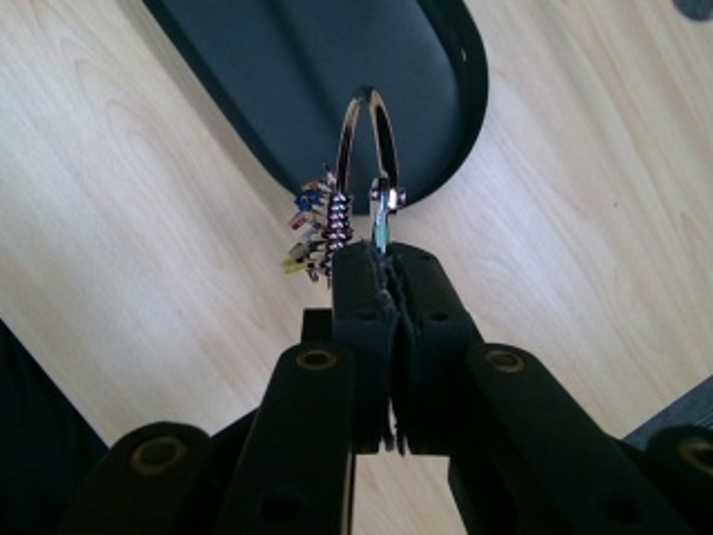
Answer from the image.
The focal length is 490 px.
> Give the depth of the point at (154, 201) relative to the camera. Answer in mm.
Approximately 309 millimetres.
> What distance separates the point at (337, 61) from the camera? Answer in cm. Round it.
Depth: 31 centimetres.
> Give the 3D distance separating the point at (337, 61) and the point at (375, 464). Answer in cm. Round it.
approx 28 centimetres
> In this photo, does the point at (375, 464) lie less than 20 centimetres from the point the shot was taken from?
No
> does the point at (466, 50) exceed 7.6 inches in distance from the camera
Yes
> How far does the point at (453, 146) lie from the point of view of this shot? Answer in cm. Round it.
It's about 33 centimetres away.
